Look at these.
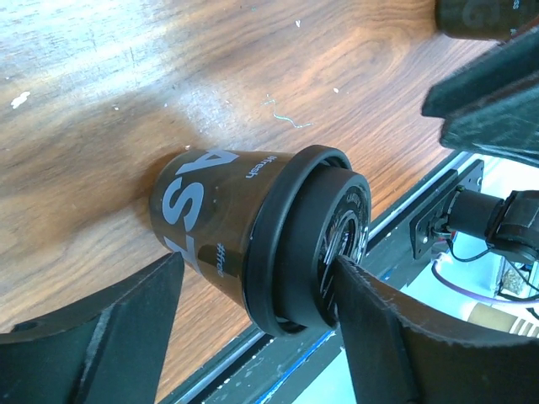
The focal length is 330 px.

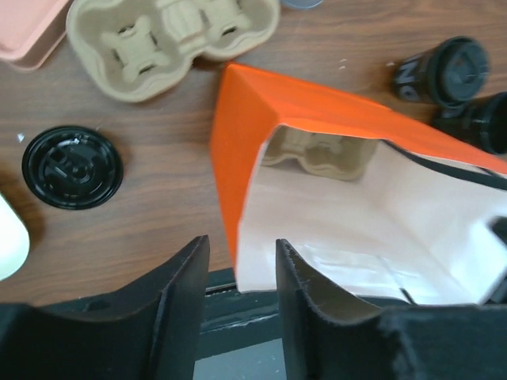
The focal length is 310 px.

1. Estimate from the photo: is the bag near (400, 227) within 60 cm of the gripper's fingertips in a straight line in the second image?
Yes
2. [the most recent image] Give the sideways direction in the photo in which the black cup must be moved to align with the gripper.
left
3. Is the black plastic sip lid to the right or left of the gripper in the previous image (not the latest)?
right
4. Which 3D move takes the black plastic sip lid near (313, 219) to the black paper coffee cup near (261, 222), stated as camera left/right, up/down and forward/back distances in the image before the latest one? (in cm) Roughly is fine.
left by 2, down by 0 and forward by 0
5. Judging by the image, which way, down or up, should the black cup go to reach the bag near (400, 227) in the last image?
down
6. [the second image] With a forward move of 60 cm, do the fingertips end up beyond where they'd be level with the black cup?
Yes
